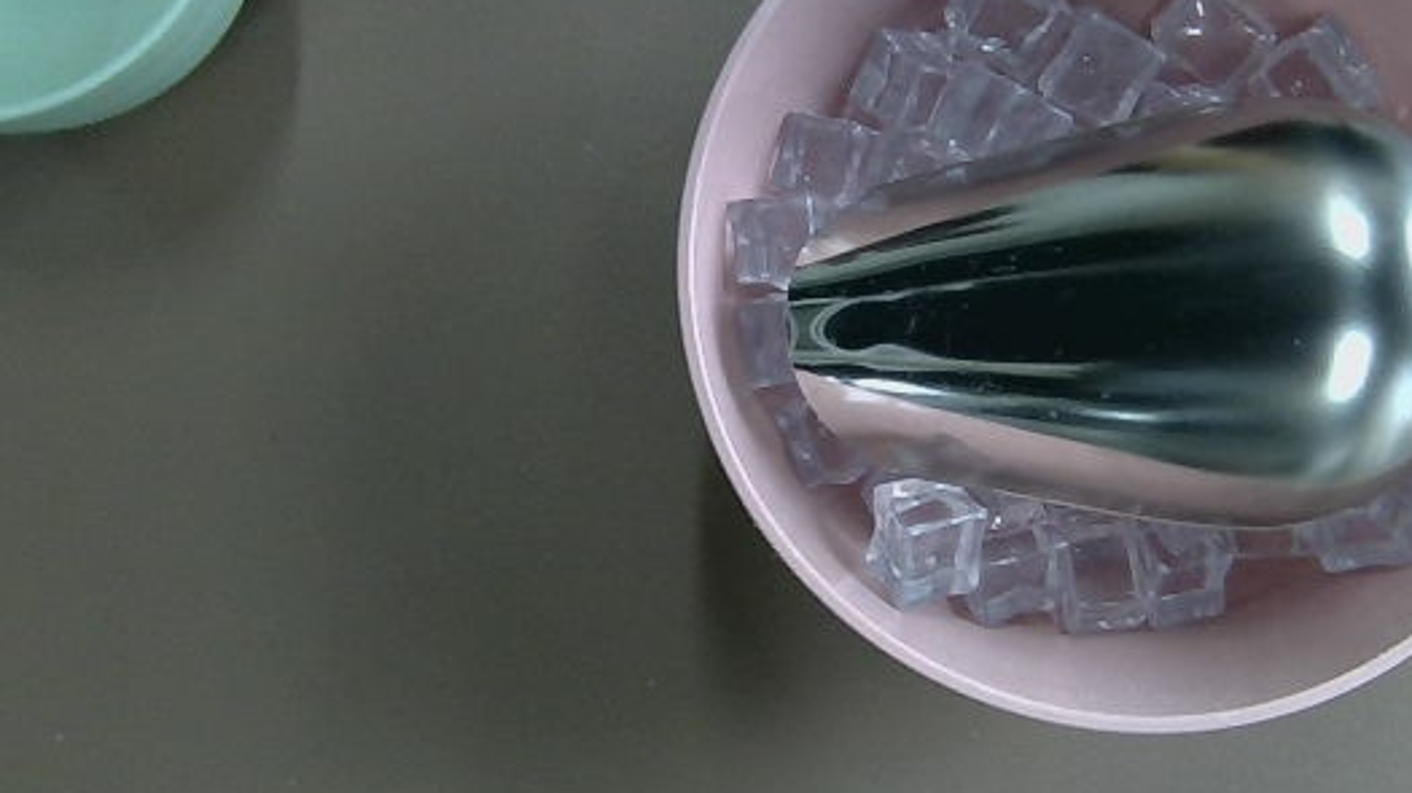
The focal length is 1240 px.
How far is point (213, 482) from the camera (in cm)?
35.9
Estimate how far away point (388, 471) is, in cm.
36.0
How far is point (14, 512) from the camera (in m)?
0.357
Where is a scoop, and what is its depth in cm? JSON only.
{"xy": [1198, 318], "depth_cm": 25.5}
